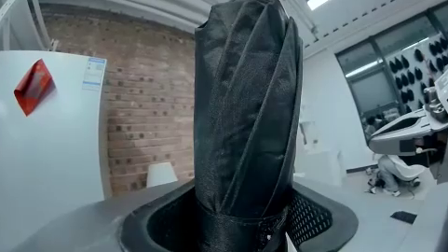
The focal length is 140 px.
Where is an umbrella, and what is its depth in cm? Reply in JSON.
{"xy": [248, 44], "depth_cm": 7.5}
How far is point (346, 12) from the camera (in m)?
1.935
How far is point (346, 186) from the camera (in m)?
1.756
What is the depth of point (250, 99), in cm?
7.5
